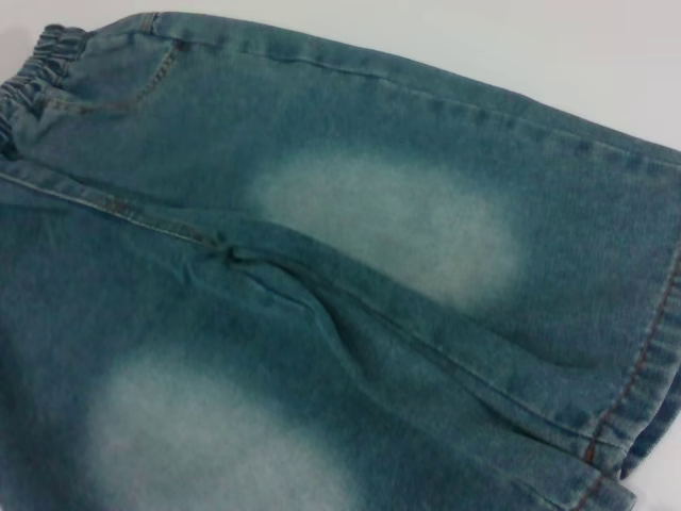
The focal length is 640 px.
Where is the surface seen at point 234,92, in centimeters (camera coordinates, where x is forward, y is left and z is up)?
(45.3, 7.9, 11.5)

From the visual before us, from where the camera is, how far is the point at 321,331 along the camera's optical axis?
339 millimetres

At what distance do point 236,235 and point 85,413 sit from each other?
0.13 meters

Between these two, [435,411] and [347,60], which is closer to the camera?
[435,411]

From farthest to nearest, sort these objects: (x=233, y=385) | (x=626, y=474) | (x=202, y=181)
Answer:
(x=202, y=181) → (x=233, y=385) → (x=626, y=474)

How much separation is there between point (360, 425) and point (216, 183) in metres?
0.19

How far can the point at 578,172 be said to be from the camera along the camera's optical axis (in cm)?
35.9

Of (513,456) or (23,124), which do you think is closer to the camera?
(513,456)

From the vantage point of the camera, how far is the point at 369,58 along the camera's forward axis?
43.5 cm

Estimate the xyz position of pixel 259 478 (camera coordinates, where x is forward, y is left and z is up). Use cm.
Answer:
(32.6, 4.5, -11.1)

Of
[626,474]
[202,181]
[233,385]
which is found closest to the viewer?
[626,474]

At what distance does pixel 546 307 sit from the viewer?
1.078 ft

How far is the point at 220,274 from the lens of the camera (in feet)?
1.21

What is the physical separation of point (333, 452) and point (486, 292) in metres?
0.11

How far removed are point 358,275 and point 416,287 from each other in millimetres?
33

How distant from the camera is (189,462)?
0.34 meters

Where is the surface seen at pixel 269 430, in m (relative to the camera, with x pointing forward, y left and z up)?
(0.335, 0.040, -0.090)

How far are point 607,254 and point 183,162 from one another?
0.887ft

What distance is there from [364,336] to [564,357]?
98 millimetres

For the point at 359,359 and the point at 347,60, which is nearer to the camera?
the point at 359,359

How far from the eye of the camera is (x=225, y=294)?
1.214 feet

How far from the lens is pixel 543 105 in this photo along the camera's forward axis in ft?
1.26

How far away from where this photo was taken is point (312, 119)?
0.42 meters
